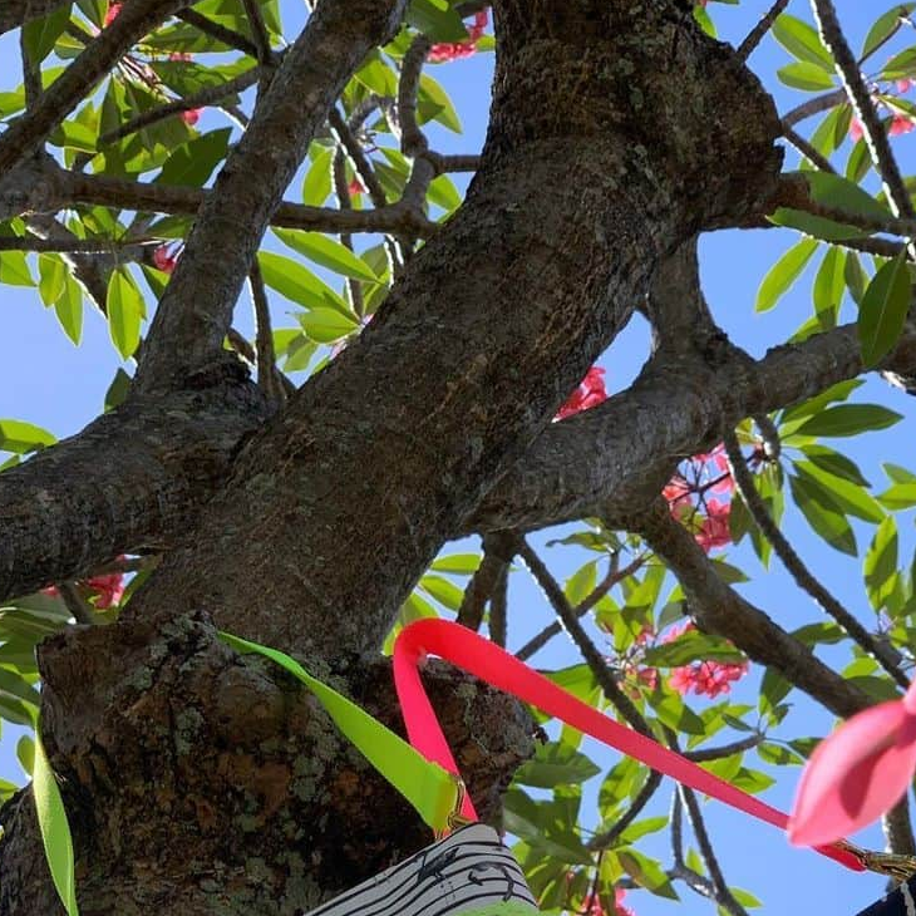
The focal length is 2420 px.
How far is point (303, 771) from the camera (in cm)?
123.5
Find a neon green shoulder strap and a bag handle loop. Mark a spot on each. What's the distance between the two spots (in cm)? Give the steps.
Neon green shoulder strap: at (348, 722), depth ≈ 111.3 cm
Bag handle loop: at (559, 707), depth ≈ 112.9 cm
Difference across the image ≈ 9.8 cm
Depth difference = 112.9 − 111.3 = 1.6 cm
Distance = √(difference across the image² + depth difference²) = √(9.8² + 1.6²) = 9.9 cm
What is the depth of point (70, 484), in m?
1.357
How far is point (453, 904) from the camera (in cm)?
104.3
